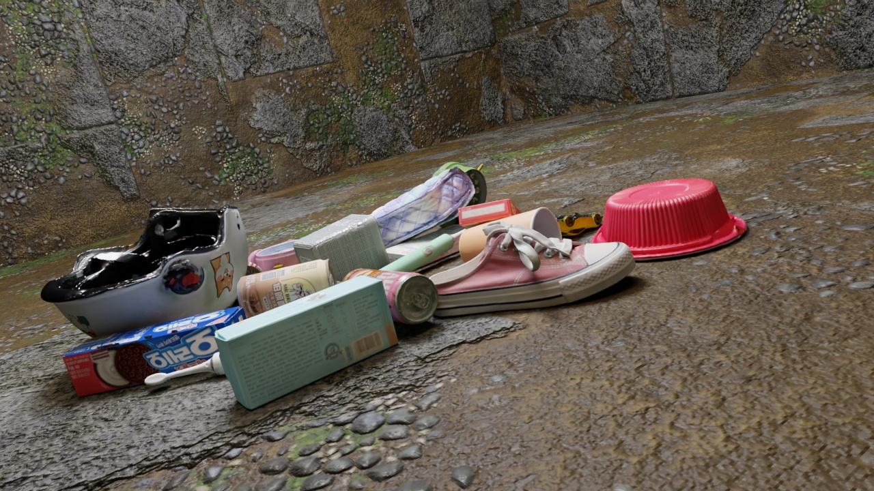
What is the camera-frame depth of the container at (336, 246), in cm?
98.1
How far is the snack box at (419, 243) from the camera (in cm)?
101.6
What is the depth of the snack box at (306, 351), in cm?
64.2
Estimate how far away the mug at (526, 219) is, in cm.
83.7
